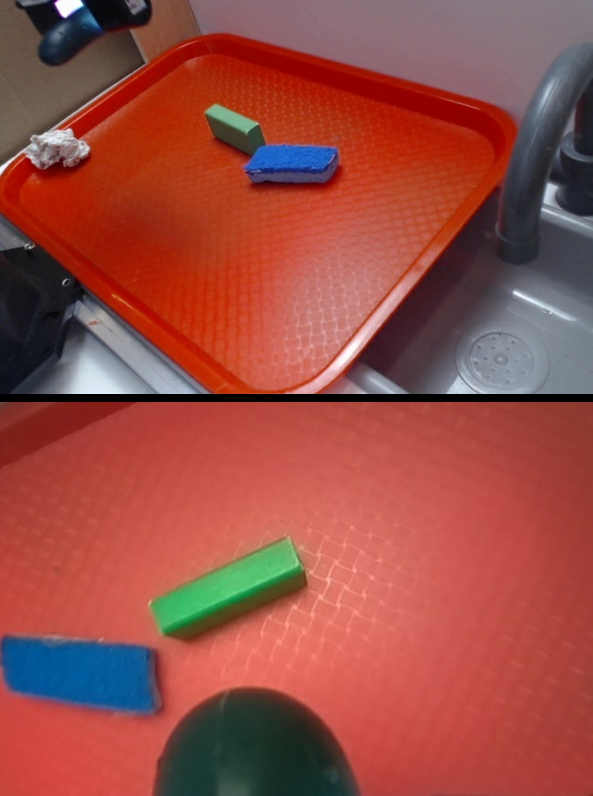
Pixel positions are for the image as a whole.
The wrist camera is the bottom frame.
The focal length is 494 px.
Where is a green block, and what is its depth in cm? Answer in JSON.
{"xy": [228, 585], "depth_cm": 19.5}
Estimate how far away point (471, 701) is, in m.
0.207
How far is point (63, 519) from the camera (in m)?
0.228
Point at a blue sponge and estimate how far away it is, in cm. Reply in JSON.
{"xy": [81, 674], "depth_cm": 21.4}
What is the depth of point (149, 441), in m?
0.223
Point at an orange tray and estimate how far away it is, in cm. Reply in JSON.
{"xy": [519, 498], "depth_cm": 20.4}
